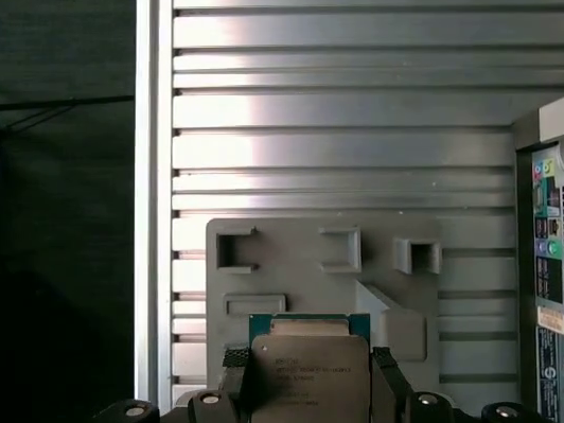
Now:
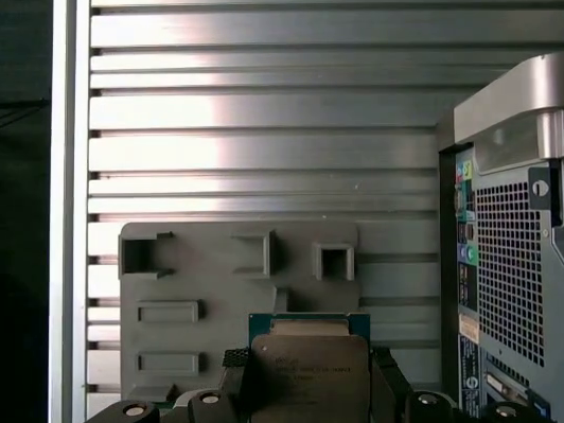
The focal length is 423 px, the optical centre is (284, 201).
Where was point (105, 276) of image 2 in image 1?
[189, 270]
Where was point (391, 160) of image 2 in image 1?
[468, 158]
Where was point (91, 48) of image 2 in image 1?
[174, 48]
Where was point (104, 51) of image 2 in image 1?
[185, 51]
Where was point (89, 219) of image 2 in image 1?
[173, 215]
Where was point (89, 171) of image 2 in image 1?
[173, 168]
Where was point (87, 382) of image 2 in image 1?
[172, 373]
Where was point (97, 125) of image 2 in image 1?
[179, 124]
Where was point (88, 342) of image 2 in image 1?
[173, 335]
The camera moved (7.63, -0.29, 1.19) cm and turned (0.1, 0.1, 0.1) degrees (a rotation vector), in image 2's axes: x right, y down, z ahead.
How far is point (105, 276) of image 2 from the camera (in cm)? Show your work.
In image 1: (189, 270)
Lens distortion: small
With the camera's turn undone = (189, 270) rotated by (-0.1, -0.1, -0.1) degrees = (188, 271)
Shift in x = 188 - 105 = 83 px
Pixels from centre = 188 - 284 = -96 px
Depth = (focal length * move right - pixels from centre * move ahead) / shift = (423 * 7.63 - (-96) * 1.19) / 83 = (3227.49 - (-114.24)) / 83 = 3341.73 / 83 = 40.3 cm
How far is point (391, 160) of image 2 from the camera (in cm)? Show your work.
In image 1: (468, 158)
Lens distortion: small
With the camera's turn undone = (468, 158) rotated by (-0.1, -0.1, -0.1) degrees = (467, 158)
Shift in x = 467 - 391 = 76 px
Pixels from centre = 467 - 284 = 183 px
Depth = (focal length * move right - pixels from centre * move ahead) / shift = (423 * 7.63 - 183 * 1.19) / 76 = (3227.49 - 217.77) / 76 = 3009.72 / 76 = 39.6 cm
